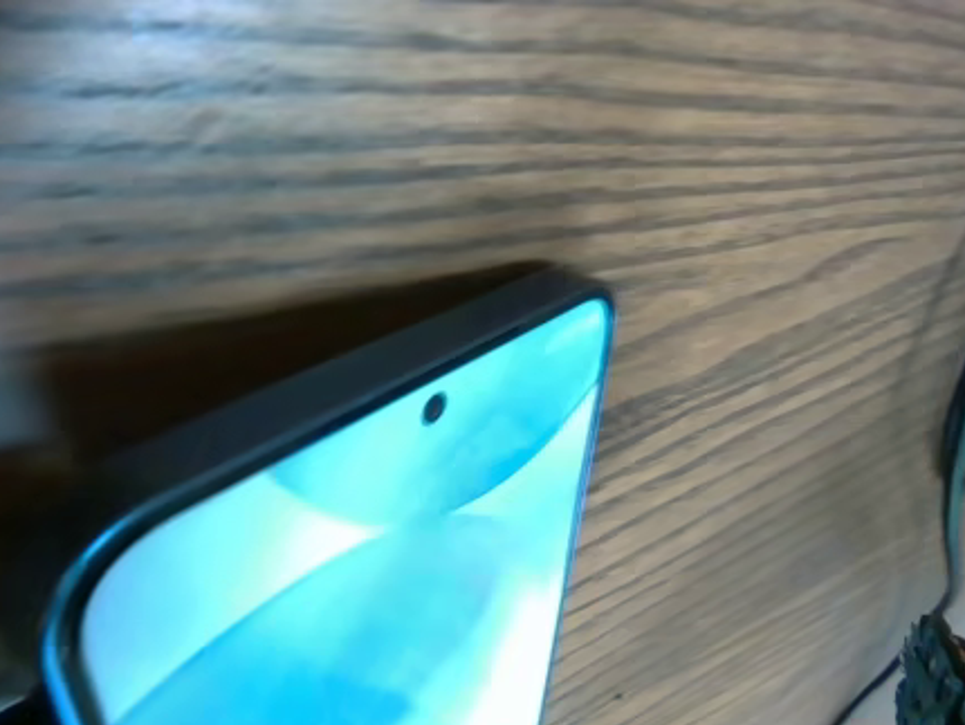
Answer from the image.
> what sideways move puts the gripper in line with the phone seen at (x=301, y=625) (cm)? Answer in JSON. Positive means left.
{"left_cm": 3}
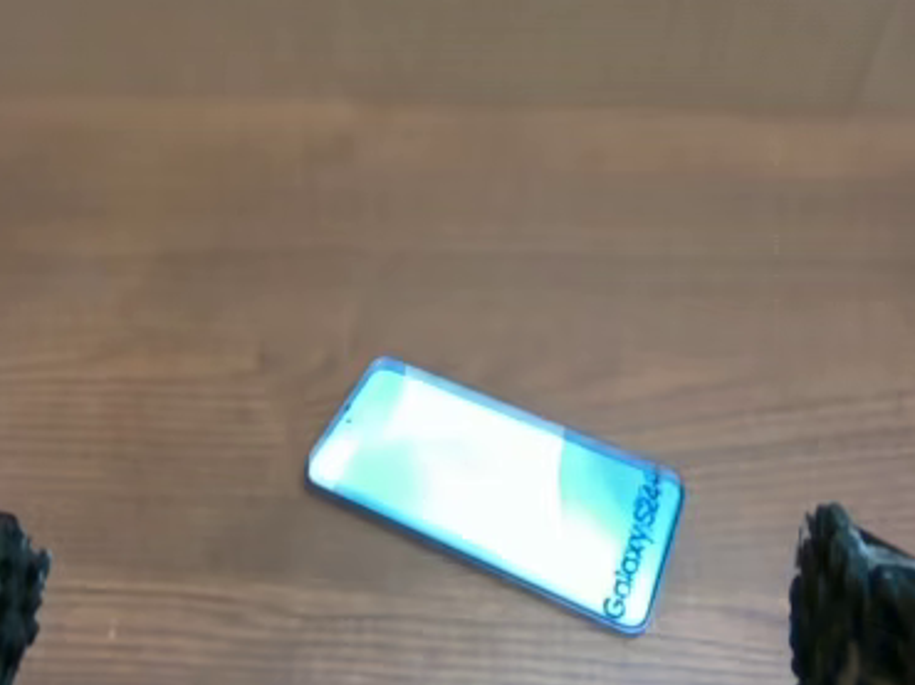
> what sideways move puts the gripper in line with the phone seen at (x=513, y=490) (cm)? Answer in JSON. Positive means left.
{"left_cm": -4}
